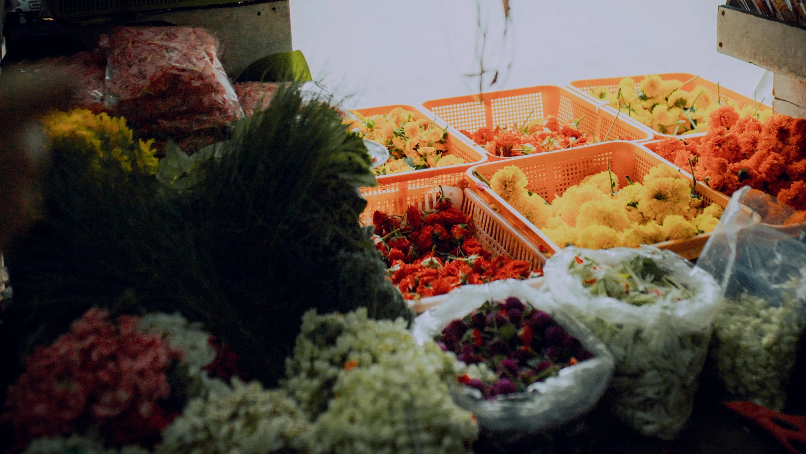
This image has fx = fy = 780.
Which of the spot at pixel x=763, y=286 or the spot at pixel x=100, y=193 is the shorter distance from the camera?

the spot at pixel x=100, y=193

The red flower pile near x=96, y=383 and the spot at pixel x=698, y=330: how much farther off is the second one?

0.7 ft

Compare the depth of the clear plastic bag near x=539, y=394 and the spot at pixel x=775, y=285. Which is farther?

the spot at pixel x=775, y=285

